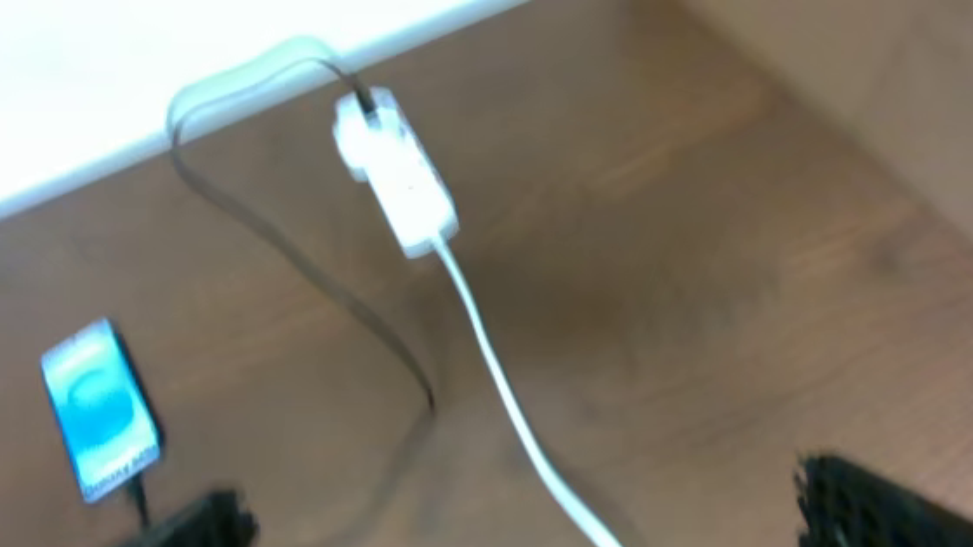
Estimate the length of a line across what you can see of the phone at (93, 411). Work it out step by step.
Actual size ≈ 8.0 cm
Edges: (59, 423), (143, 395)
Apparent size = √((143 − 59)² + (423 − 395)²) = 89 px
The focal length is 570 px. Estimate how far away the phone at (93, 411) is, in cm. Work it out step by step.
Depth = focal length × actual size / apparent size = 570 × 8.0 / 89 = 51.2 cm
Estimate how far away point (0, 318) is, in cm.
58.5
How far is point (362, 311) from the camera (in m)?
0.553
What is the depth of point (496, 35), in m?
0.736
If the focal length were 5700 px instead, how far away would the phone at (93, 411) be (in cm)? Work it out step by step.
Depth = focal length × actual size / apparent size = 5700 × 8.0 / 89 = 512.4 cm
